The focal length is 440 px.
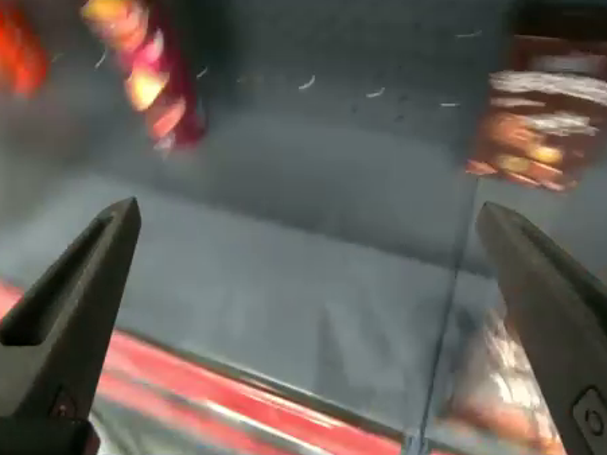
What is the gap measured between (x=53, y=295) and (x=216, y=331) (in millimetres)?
285

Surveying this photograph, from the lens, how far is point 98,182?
1.549 feet

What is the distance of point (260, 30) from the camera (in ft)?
1.41

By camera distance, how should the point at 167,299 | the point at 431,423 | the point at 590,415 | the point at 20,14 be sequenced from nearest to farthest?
the point at 590,415 < the point at 431,423 < the point at 167,299 < the point at 20,14

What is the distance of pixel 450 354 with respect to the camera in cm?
33.8

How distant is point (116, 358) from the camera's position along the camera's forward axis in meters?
0.37

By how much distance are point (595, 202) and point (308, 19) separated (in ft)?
0.98

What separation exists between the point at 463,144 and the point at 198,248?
0.909 feet

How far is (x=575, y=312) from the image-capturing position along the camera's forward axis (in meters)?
0.09

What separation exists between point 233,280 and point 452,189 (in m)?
0.22

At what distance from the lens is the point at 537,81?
33.5 cm

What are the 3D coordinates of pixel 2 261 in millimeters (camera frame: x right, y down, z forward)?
(-300, 34, 418)

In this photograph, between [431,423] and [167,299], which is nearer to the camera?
[431,423]

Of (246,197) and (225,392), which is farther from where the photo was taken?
(246,197)

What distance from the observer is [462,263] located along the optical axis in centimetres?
38.1

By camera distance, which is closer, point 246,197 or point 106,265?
point 106,265

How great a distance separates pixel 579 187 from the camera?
398 mm

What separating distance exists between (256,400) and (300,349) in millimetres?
52

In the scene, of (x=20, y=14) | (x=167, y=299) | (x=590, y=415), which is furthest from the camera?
(x=20, y=14)

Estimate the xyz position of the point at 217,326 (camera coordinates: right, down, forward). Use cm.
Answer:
(-7.3, 8.3, 36.5)

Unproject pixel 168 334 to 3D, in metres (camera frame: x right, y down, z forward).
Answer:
(-0.114, 0.090, 0.364)

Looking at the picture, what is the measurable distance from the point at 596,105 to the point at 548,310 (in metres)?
0.31

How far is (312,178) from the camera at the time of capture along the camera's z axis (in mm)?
447
